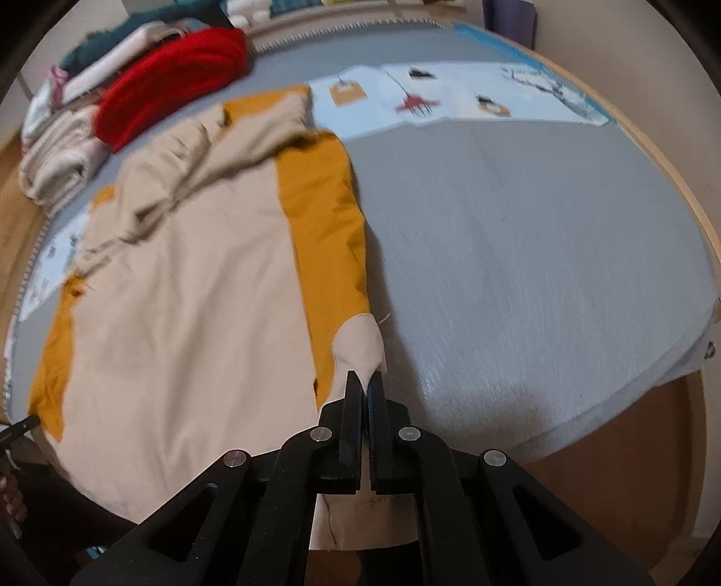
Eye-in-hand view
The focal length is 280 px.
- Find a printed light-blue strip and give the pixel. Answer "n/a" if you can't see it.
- (449, 98)
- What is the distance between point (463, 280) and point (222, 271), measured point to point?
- 241 mm
